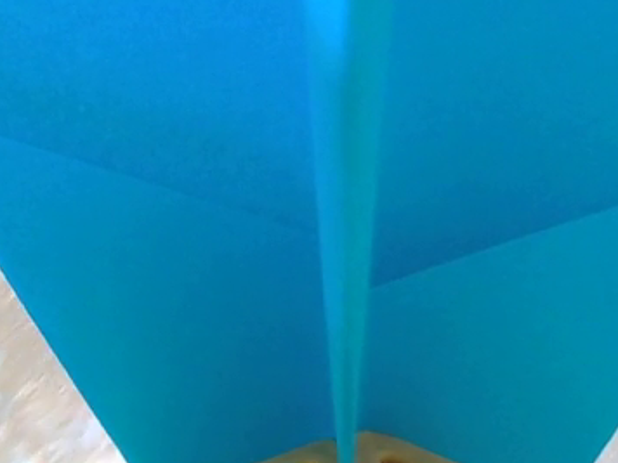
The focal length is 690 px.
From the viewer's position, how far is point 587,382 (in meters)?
0.083

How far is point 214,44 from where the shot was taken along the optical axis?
77 mm

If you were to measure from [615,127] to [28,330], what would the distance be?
0.120m

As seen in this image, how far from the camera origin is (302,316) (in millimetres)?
79

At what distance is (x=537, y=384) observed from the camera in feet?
0.270

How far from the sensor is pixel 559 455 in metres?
0.086

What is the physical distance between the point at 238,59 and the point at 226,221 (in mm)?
18

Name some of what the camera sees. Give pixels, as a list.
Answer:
- plane (351, 156)

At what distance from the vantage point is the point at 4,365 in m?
0.147

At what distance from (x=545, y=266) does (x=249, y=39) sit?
0.141 ft

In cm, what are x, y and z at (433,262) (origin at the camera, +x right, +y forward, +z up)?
(1.4, 7.8, -0.4)

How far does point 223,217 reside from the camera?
0.079m

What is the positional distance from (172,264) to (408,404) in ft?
0.106

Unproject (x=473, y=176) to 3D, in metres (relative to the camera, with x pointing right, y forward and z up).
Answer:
(0.019, 0.078, 0.006)

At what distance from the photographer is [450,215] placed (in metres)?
0.078
